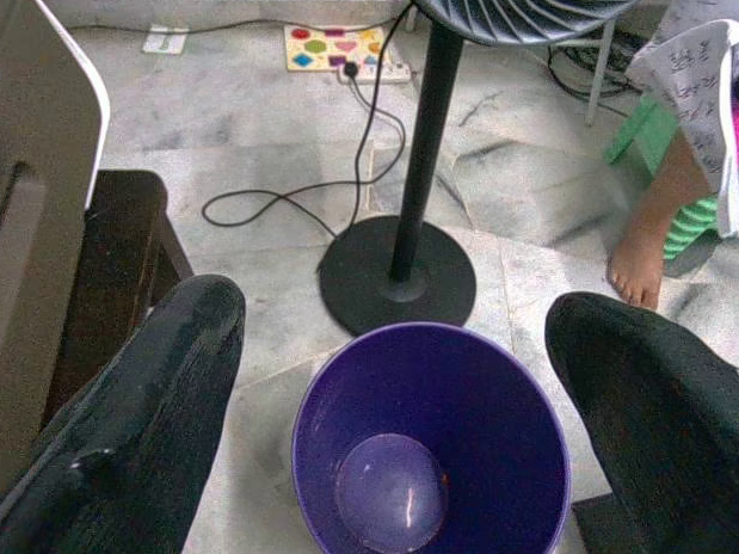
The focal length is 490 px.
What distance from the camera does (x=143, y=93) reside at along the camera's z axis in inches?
43.60

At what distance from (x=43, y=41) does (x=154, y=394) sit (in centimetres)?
32.5

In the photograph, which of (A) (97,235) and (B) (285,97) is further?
(B) (285,97)

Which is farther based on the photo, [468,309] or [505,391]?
[468,309]

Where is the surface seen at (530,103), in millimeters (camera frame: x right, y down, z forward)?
(410, -441, 1237)

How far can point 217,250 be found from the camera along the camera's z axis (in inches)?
36.02

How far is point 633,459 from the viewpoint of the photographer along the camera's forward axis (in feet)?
0.244

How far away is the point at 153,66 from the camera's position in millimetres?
1160

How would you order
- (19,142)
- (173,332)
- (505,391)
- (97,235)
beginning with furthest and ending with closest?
1. (505,391)
2. (97,235)
3. (19,142)
4. (173,332)

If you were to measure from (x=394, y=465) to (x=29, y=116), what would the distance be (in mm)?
645

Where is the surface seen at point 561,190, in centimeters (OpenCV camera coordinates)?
(42.8, -19.2, 108.3)

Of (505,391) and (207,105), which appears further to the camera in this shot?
(207,105)

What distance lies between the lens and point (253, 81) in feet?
3.844

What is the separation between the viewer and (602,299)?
0.309 ft

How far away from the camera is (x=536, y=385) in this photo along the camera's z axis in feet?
1.699

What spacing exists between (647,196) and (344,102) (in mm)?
691

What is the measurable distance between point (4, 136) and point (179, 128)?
0.899 meters

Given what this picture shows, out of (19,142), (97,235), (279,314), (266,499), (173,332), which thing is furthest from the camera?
(279,314)

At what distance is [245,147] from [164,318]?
104.7cm

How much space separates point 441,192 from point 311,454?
0.664m

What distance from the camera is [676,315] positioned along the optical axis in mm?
952

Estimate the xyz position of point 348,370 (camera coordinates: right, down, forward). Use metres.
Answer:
(-0.024, 0.107, 0.555)

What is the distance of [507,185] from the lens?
107.4 centimetres
